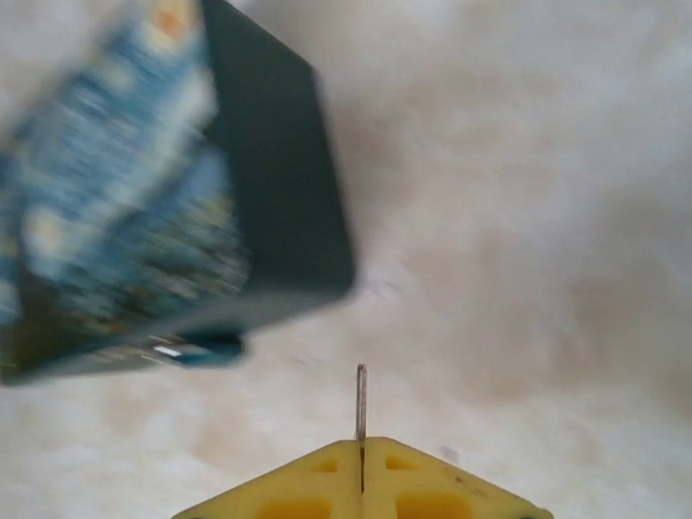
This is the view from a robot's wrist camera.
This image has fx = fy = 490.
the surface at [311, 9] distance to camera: 25.2 cm
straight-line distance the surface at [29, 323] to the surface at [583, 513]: 23.8 cm
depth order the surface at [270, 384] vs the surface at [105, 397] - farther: the surface at [105, 397]
